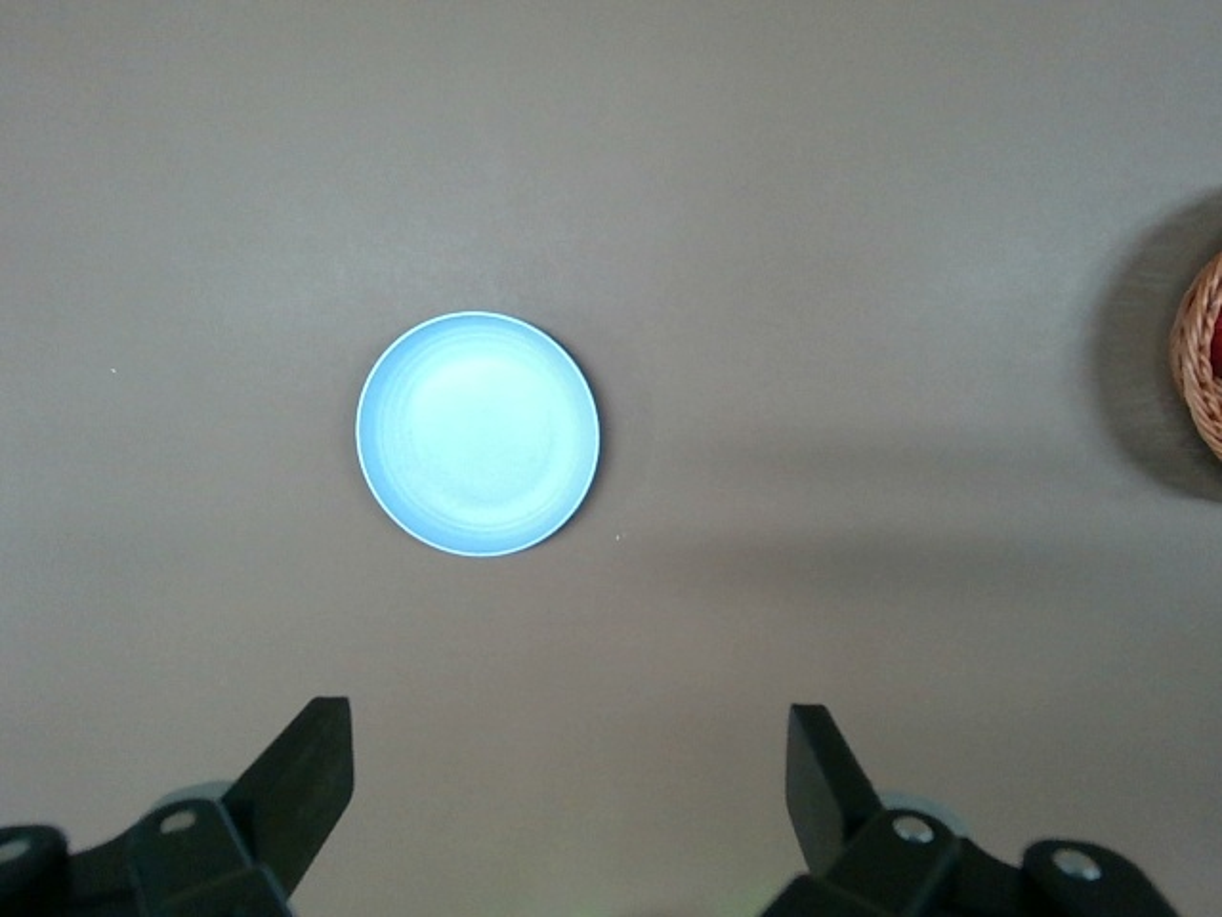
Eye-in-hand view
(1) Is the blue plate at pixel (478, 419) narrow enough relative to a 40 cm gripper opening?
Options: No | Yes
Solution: Yes
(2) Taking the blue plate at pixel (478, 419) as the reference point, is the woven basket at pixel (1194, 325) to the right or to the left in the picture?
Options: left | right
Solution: right
